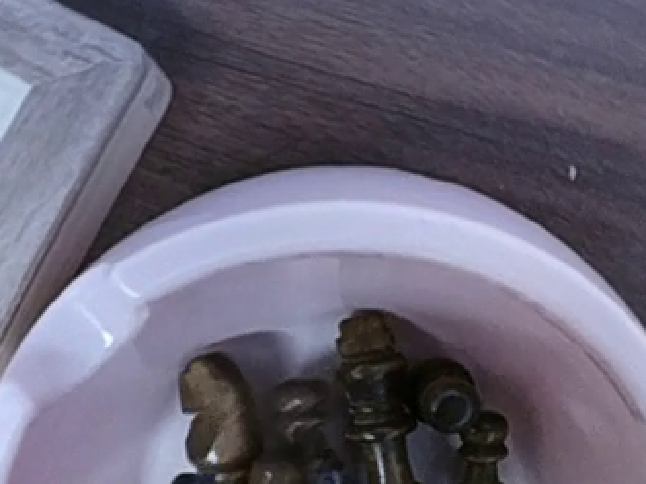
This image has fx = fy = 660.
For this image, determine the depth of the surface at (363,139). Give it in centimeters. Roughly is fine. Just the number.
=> 16
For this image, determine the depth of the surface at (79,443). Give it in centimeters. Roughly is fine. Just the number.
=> 12
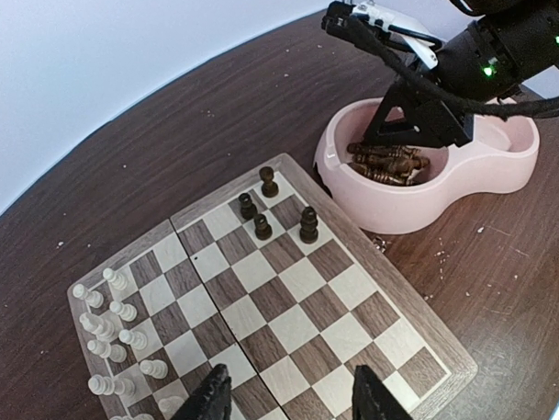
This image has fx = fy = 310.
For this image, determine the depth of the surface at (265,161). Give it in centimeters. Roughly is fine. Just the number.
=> 36
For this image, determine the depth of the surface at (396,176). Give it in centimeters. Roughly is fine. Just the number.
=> 31
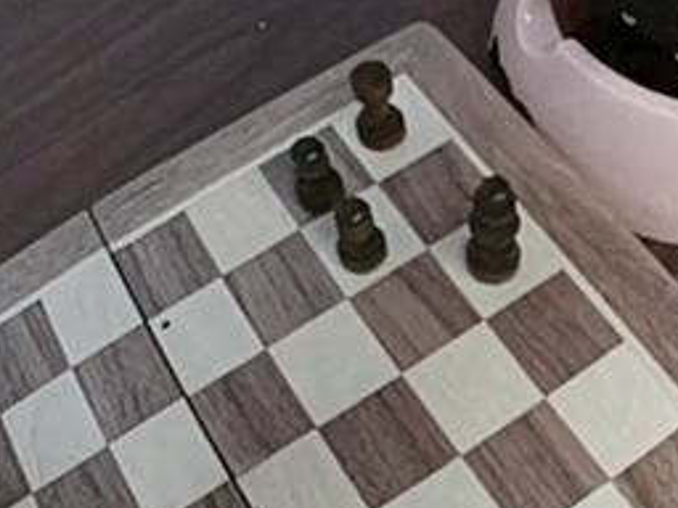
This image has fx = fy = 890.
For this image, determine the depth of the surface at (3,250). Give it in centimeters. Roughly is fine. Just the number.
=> 34
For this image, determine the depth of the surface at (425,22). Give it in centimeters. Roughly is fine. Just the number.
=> 36
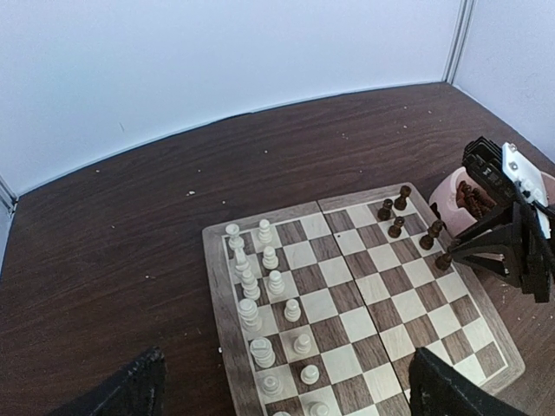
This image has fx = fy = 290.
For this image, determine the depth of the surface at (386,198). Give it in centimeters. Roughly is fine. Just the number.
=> 33
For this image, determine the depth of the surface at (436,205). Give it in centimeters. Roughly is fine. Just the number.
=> 36
